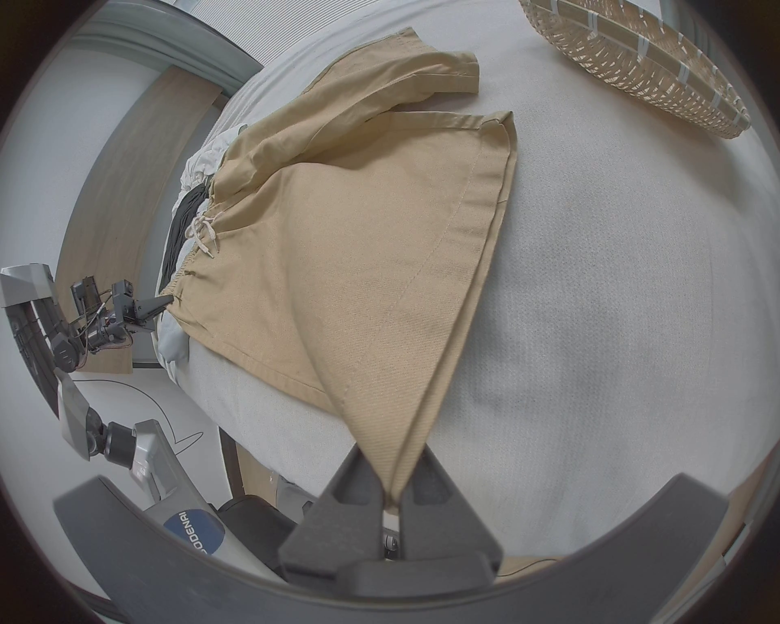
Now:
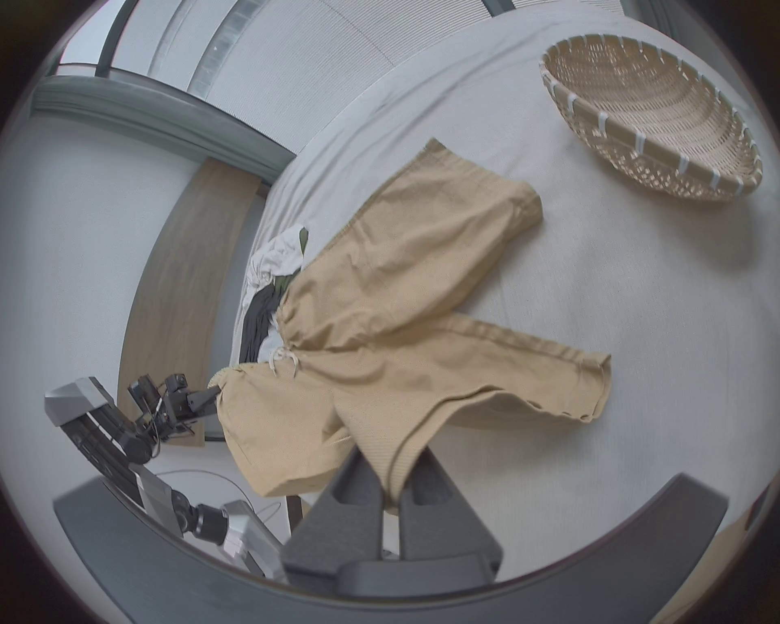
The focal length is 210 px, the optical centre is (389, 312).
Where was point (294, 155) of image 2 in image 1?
[262, 67]
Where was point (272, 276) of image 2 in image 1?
[204, 175]
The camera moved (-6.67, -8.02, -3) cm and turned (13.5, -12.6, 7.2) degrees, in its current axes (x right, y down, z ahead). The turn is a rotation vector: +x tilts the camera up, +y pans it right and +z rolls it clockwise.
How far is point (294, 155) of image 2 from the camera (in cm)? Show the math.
In image 1: (262, 67)
Lens distortion: too large to triangulate
Depth by eye ≈ 100.9 cm
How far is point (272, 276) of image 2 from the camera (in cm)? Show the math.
In image 1: (204, 175)
Lens distortion: too large to triangulate
Depth by eye ≈ 55.8 cm
